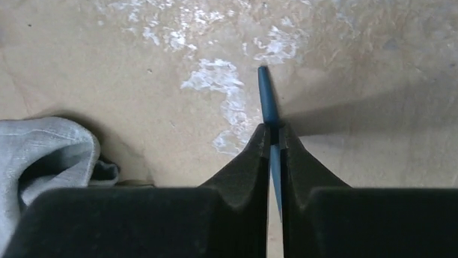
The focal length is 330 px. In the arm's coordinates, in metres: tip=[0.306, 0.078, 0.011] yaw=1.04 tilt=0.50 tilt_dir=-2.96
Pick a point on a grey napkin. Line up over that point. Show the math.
Grey napkin: at (19, 157)
Going straight down, the gripper lands at: (277, 125)
Gap right in the image: about -0.154 m
Gap up in the image: about -0.040 m
Image right, in the arm's axes = (cos(yaw), sin(yaw)) = (cos(1.04), sin(1.04)) = (0.506, 0.862)
Image up, in the arm's axes = (-sin(yaw), cos(yaw)) = (-0.862, 0.506)
Move = gap right * image right + gap up * image up = -0.154 * (0.506, 0.862) + (-0.040) * (-0.862, 0.506) = (-0.043, -0.153) m
Goal = tip + move = (0.306, 0.078) + (-0.043, -0.153) = (0.263, -0.075) m
Length of the move = sqrt((-0.043)^2 + (-0.153)^2) = 0.159 m
Lined up to begin with (within 0.02 m)? 0.159 >= 0.02, so no
